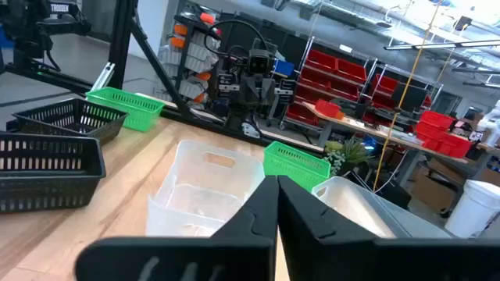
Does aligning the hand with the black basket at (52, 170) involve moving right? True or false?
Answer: False.
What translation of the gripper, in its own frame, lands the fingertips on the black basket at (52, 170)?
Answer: 29 cm left, 11 cm down and 22 cm forward.
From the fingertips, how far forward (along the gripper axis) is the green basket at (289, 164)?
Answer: 39 cm.
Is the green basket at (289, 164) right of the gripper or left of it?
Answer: Right.
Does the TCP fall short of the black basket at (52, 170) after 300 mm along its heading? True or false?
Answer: False.
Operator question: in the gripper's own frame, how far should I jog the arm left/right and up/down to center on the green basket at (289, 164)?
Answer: 7 cm right and 18 cm down.
